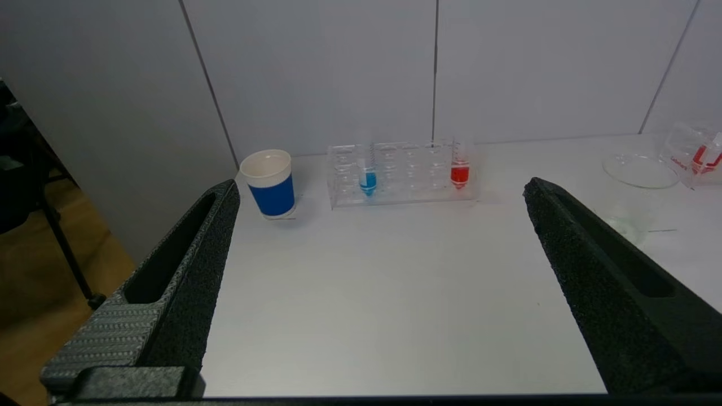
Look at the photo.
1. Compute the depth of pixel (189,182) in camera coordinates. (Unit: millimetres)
852 millimetres
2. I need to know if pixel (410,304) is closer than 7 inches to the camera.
no
